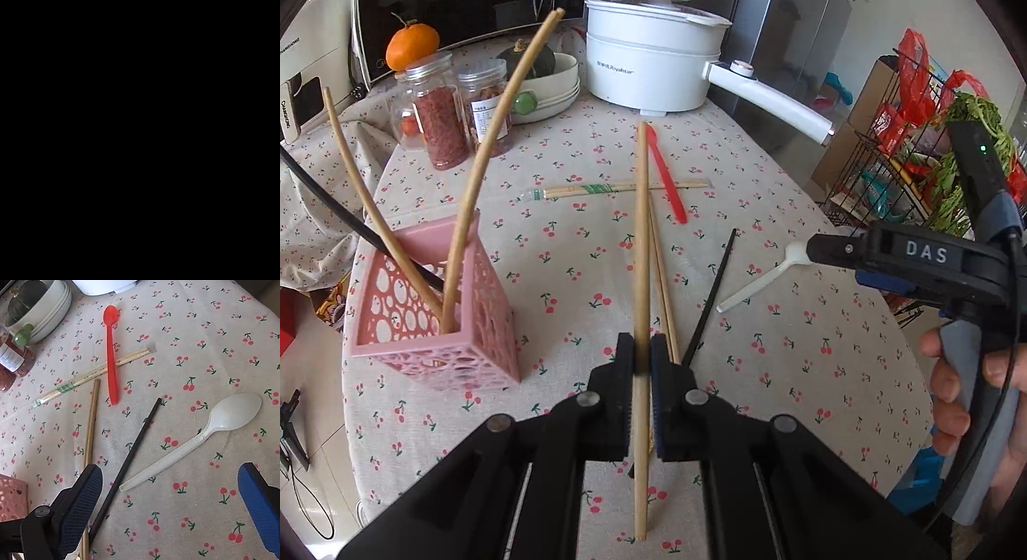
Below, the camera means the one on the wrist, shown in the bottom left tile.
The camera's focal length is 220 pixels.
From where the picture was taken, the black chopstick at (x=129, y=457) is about 0.220m away.
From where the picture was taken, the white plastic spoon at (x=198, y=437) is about 0.195m away.
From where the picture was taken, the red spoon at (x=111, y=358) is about 0.279m away.
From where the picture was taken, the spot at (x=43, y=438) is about 0.296m away.
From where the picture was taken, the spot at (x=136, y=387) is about 0.253m away.
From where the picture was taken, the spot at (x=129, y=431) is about 0.236m away.
